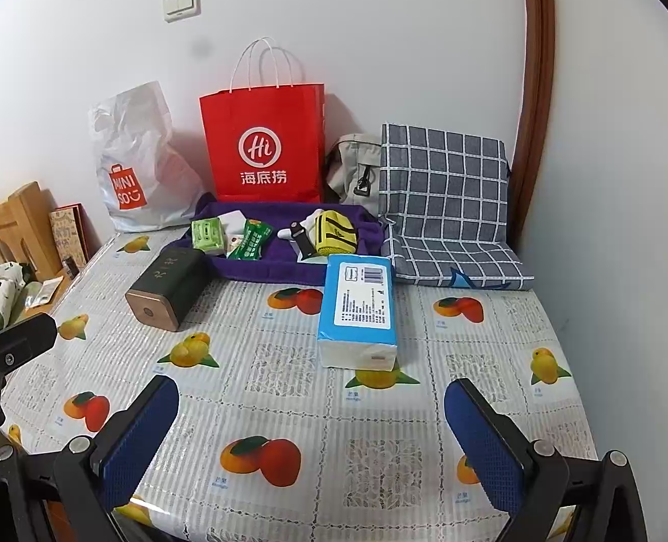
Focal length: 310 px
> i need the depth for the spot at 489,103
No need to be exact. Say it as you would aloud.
sixty centimetres
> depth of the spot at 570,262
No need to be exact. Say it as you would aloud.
fifty-two centimetres
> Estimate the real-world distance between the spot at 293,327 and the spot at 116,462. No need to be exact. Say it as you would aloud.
thirty-seven centimetres
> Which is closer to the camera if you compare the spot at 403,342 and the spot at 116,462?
the spot at 116,462
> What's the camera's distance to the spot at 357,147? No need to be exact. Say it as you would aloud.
fifty-eight centimetres
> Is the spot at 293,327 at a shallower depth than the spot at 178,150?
yes
